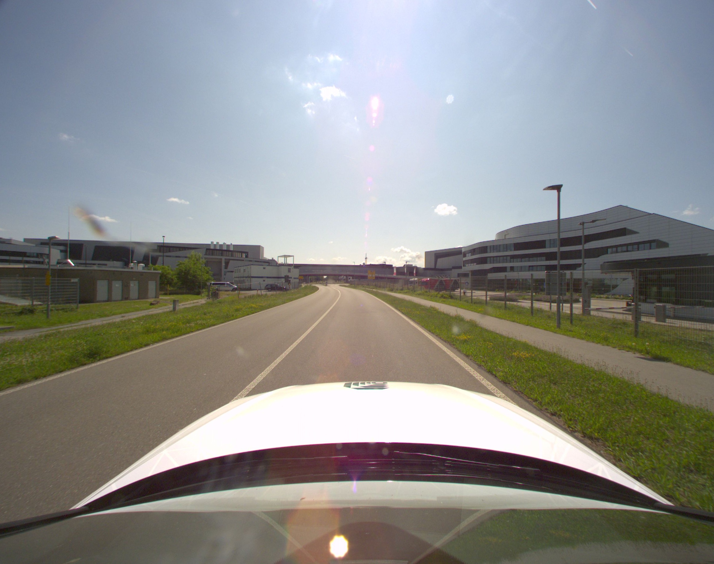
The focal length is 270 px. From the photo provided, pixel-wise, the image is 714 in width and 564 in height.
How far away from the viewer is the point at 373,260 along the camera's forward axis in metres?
71.4

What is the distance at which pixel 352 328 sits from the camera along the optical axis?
28.6 feet

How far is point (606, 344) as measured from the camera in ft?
23.5

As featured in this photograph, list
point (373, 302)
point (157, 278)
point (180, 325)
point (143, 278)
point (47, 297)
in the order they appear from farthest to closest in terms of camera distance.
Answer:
point (157, 278) → point (143, 278) → point (47, 297) → point (373, 302) → point (180, 325)

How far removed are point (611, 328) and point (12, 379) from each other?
15.2 metres

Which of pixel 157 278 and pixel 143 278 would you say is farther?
pixel 157 278

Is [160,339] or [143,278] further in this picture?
[143,278]

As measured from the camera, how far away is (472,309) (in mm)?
15443

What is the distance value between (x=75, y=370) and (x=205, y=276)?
163 ft

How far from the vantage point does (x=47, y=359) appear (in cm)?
492

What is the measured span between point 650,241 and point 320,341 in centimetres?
8695

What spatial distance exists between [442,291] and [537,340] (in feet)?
65.4

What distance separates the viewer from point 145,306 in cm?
2546

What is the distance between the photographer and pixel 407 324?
9.45 metres

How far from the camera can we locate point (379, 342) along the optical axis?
6.83 meters

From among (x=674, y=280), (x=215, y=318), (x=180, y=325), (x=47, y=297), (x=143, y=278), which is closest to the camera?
(x=674, y=280)

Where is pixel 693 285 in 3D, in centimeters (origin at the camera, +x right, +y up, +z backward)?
(828, -12, -667)

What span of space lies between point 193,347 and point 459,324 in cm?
823

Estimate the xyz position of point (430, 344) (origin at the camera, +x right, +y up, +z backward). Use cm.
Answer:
(165, -154, -649)

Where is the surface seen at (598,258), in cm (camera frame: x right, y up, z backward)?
(6511, 589, -7367)

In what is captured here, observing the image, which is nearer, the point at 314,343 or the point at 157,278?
the point at 314,343

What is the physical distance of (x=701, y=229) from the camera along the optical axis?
170 ft

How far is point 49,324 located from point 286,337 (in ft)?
55.2
